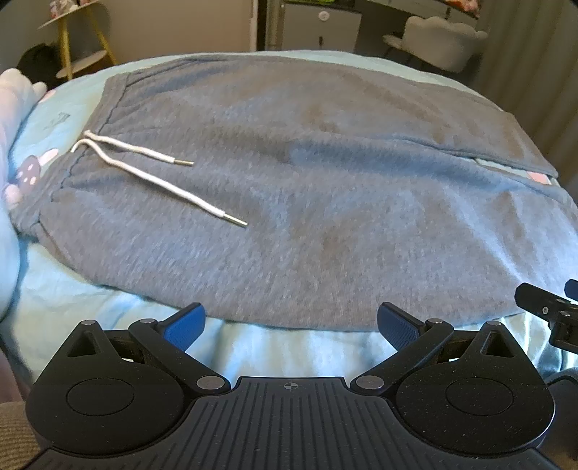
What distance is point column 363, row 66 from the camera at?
0.471 metres from the camera.
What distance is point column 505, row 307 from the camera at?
0.202 metres from the camera.
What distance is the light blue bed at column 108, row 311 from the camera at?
0.174 metres from the camera.
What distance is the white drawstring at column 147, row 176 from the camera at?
0.212 metres from the camera.
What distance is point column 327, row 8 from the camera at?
0.987 metres from the camera.
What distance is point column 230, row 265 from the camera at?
0.202 metres from the camera.
